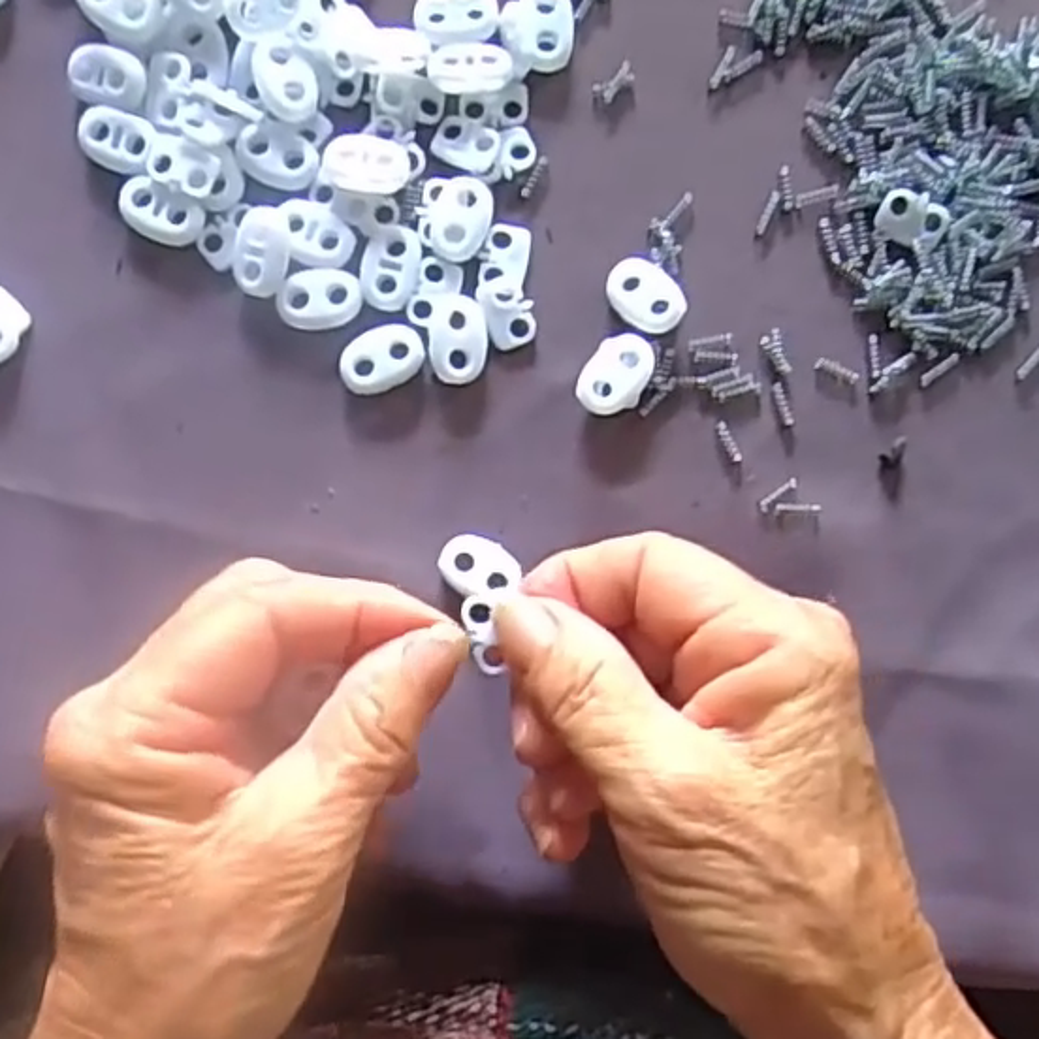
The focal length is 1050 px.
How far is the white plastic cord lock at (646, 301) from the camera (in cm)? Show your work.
Edge pixels: (614, 265), (676, 327)
Physical size ≈ 2.3 cm
Apparent size = √((676 - 614)² + (327 - 265)²) = 88 px
Depth = focal length × physical size / apparent size = 1050 × 2.3 / 88 = 27.4 cm
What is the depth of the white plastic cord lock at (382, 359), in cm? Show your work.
Edge pixels: (339, 359), (425, 359)
Physical size ≈ 2.3 cm
Apparent size = 425 - 339 = 86 px
Depth = focal length × physical size / apparent size = 1050 × 2.3 / 86 = 28.1 cm
